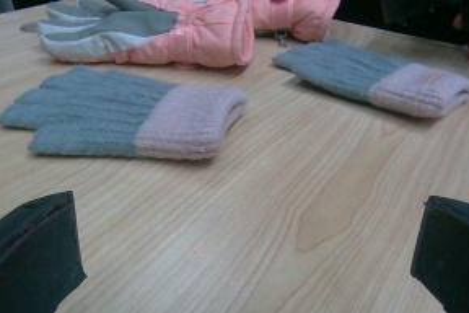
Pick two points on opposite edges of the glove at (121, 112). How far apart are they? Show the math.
Actual size: about 15.8 cm
Endpoints: (7, 108), (238, 117)
Size in the image = sqrt((238 - 7)^2 + (117 - 108)^2) = 231 px
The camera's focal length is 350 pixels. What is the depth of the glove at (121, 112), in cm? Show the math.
Distance from the camera = focal length * actual size / size in the image = 350 * 15.8 / 231 = 23.9 cm
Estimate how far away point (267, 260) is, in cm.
15.9
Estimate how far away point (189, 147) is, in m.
0.203
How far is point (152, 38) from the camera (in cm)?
30.2
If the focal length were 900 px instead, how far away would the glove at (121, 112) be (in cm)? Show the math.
Distance from the camera = focal length * actual size / size in the image = 900 * 15.8 / 231 = 61.6 cm
